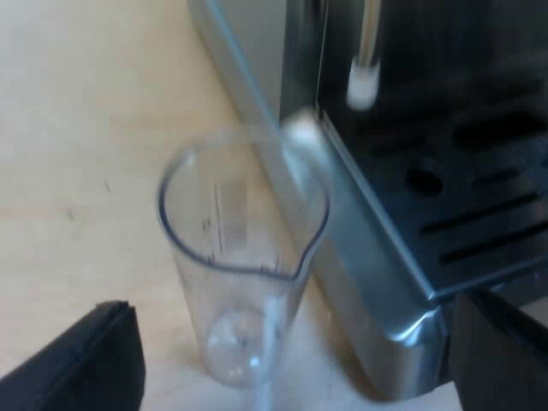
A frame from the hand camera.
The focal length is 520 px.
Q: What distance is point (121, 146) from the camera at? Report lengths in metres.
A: Around 0.315 m.
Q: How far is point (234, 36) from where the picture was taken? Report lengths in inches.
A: Around 11.7 in.
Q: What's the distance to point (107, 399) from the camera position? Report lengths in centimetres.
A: That's 10.0 cm.
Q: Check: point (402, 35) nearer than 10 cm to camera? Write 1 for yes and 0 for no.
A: 0
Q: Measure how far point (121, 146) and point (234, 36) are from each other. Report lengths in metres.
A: Close to 0.094 m.
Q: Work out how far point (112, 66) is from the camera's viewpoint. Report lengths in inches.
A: It's 13.9 in away.
